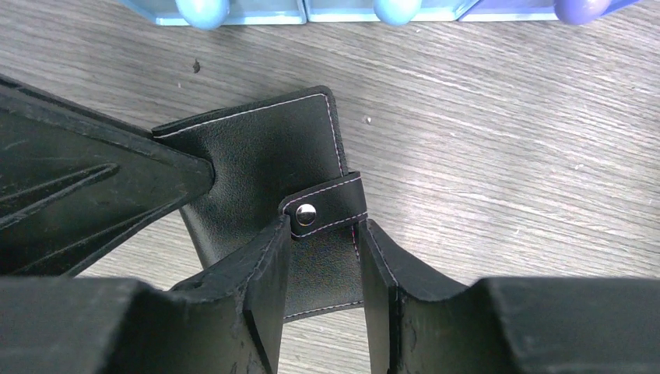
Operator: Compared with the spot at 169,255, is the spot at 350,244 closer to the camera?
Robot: yep
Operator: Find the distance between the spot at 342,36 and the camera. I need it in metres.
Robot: 0.166 meters
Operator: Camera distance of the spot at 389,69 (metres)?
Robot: 0.169 meters
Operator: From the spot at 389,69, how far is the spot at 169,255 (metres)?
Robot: 0.150 meters
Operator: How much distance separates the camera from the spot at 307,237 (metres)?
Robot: 0.143 meters
